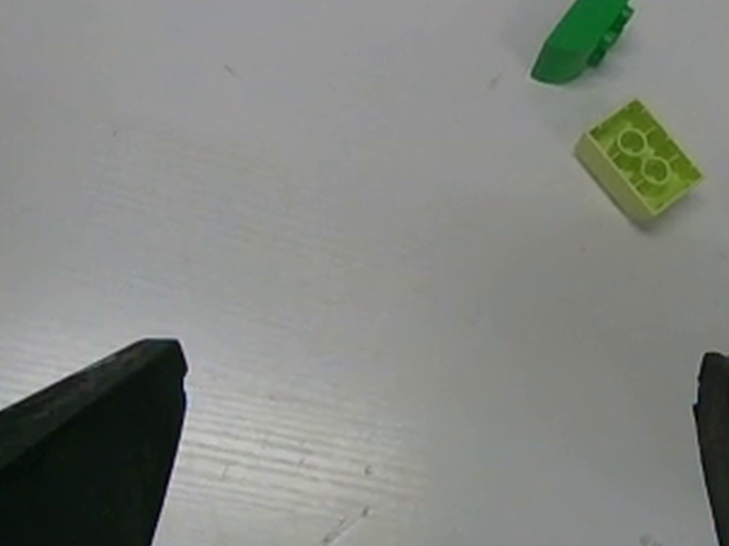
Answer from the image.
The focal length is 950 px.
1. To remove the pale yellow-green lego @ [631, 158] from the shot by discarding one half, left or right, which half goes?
Right
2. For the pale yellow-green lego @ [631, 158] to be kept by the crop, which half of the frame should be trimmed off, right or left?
Left
